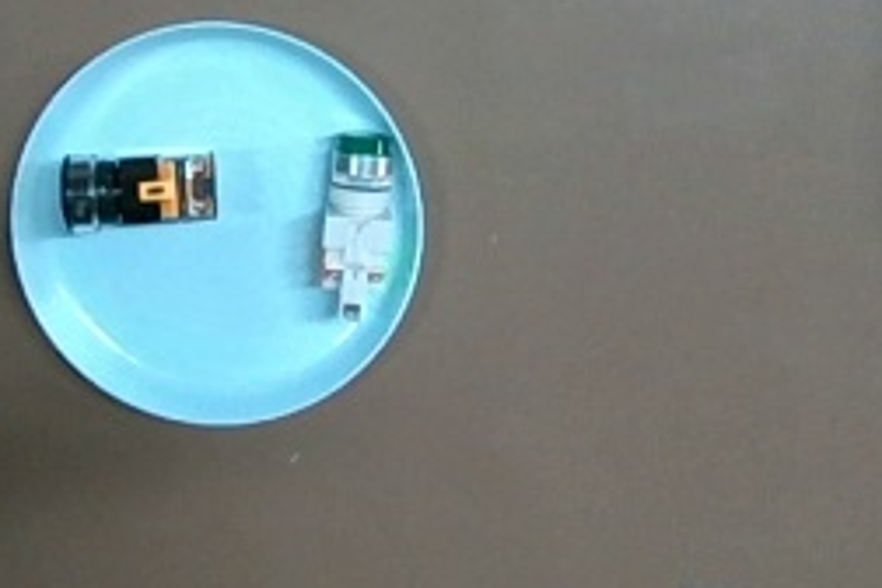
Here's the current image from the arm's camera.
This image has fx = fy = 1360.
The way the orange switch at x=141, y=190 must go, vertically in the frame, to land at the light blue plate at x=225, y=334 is down.
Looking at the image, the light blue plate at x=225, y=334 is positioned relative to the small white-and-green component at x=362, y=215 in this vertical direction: down.
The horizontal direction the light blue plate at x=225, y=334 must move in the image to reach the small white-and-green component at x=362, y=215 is right.
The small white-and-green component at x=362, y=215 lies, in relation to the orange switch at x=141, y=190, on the right side of it in the image.
